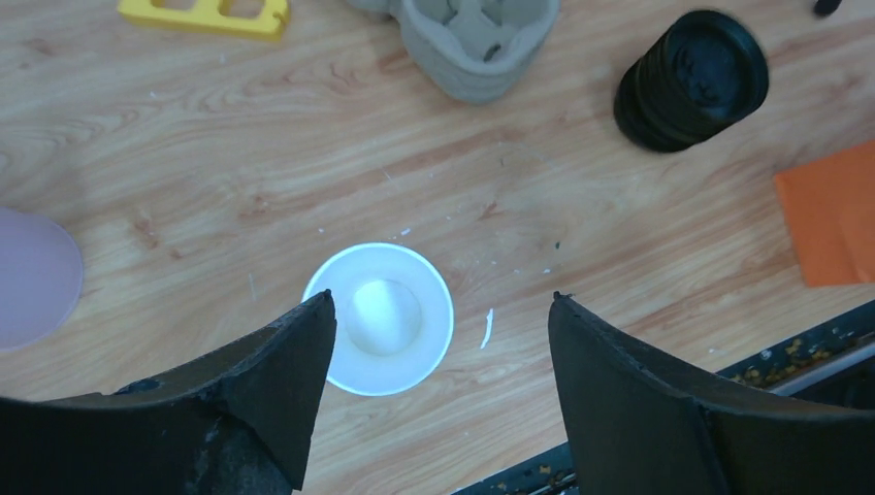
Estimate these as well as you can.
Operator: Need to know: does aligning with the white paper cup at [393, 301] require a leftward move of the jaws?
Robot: yes
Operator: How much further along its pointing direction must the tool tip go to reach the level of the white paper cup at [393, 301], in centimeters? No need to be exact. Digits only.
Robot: 12
